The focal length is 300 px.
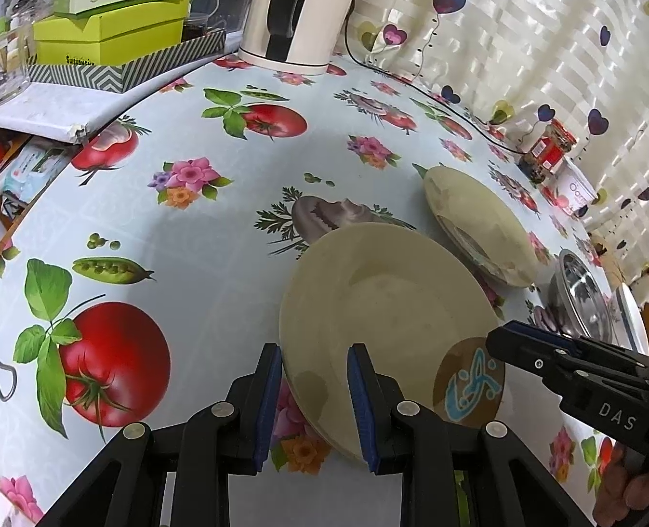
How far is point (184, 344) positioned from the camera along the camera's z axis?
0.440 feet

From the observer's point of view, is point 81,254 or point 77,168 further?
point 77,168

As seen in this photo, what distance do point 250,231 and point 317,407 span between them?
0.386 ft

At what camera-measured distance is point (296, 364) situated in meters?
0.114

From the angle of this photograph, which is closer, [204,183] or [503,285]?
[204,183]

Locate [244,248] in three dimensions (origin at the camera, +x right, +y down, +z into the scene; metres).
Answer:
(-0.049, -0.009, 0.176)

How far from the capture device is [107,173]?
6.89 inches

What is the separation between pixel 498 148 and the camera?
49.3 cm

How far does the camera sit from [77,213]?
5.88 inches

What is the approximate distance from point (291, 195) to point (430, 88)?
0.519 meters

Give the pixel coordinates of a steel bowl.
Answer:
[576, 292]

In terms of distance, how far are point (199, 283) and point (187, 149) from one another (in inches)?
4.95

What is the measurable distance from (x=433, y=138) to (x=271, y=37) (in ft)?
0.861

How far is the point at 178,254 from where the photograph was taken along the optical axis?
0.160 metres

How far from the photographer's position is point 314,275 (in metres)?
0.142

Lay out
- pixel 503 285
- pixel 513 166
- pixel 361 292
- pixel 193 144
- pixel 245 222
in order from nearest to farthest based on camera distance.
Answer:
1. pixel 361 292
2. pixel 245 222
3. pixel 193 144
4. pixel 503 285
5. pixel 513 166

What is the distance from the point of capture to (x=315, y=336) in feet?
0.414

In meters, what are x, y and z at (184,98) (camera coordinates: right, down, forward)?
(-0.144, -0.175, 0.252)
